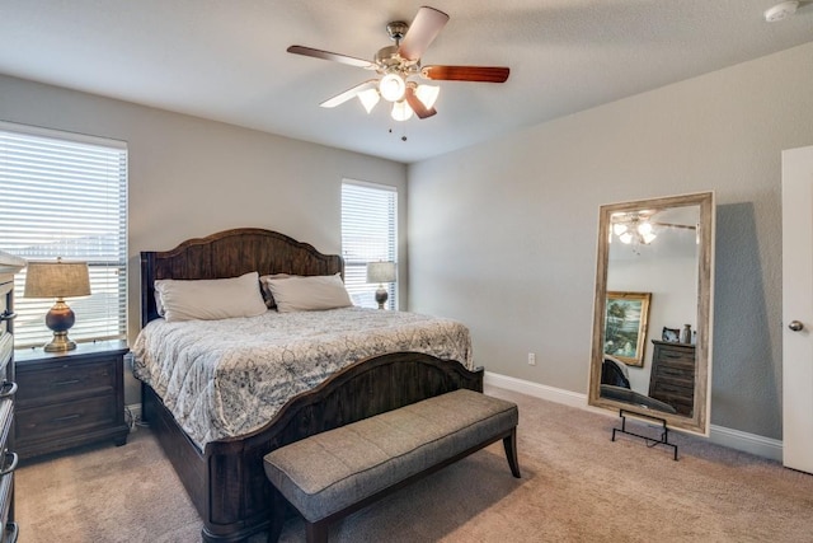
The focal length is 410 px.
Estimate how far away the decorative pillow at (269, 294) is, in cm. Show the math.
Edge pixels: (274, 274), (274, 309)
True size ~ 33.1 cm
Size in the image = 309 - 274 = 35 px
Distance from the camera = focal length * true size / size in the image = 410 * 33.1 / 35 = 387.7 cm
